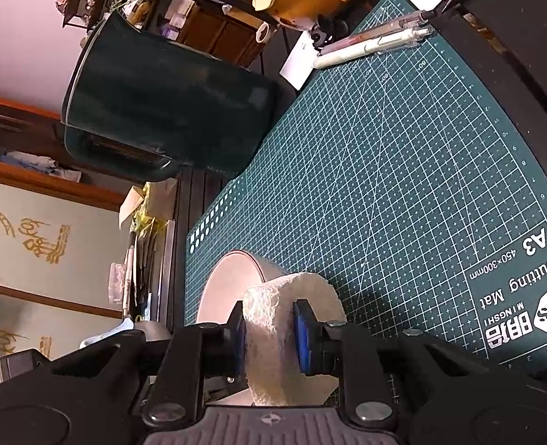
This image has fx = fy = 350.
[INFO] camera depth of the spot at (x=230, y=105): 15 in
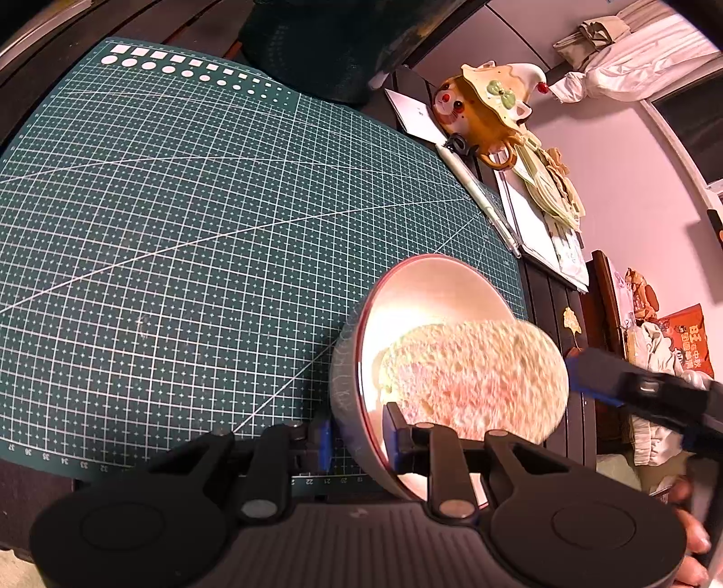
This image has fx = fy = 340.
[INFO] camera depth of the spot at (x=625, y=178): 37 in
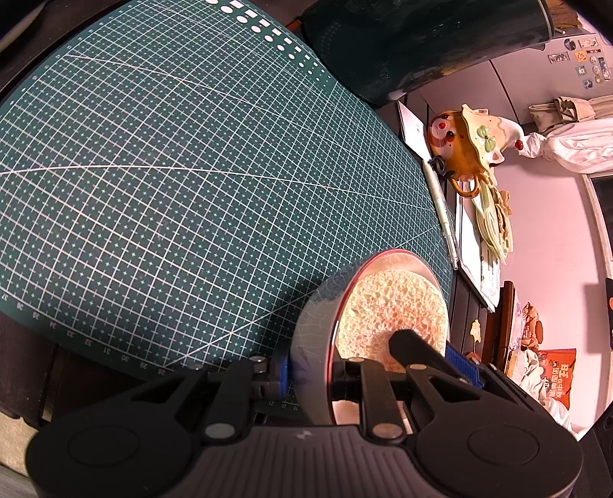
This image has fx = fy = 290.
[INFO] camera depth of the spot at (x=186, y=107): 5 in
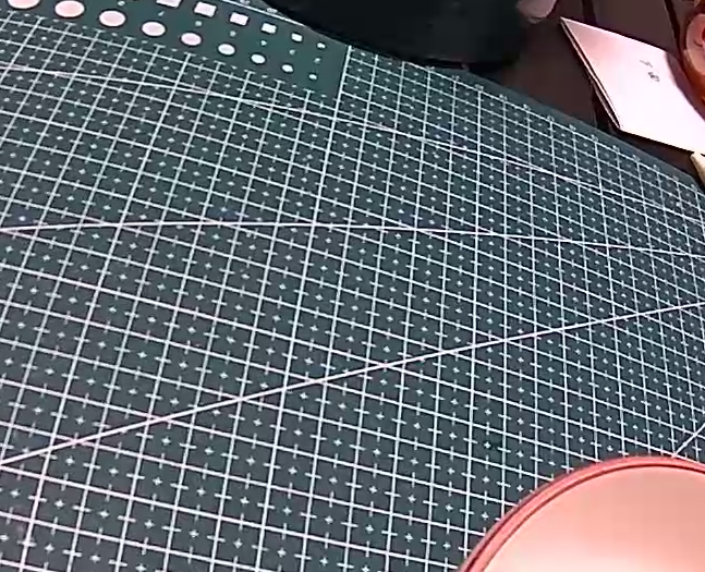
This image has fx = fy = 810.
[INFO] camera depth of the spot at (x=124, y=540): 6 in
